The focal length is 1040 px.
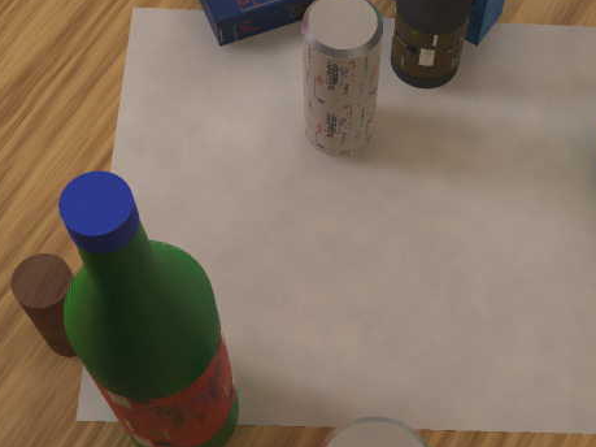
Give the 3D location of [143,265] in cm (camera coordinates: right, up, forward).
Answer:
(-6.9, -1.9, 47.3)

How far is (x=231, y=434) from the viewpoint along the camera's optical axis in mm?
696

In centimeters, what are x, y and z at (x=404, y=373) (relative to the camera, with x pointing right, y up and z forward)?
(7.3, -10.3, 71.4)

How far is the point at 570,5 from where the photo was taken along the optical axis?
852 mm

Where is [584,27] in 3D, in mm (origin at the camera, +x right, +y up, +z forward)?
(234, 160, 841)

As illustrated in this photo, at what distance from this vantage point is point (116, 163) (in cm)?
79.1

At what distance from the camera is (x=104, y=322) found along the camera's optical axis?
1.639ft

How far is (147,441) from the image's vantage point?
637mm

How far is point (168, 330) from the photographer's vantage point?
20.05 inches

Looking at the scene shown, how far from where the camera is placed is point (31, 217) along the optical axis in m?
0.773

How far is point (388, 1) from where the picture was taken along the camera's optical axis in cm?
85.6

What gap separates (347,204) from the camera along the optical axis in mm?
773
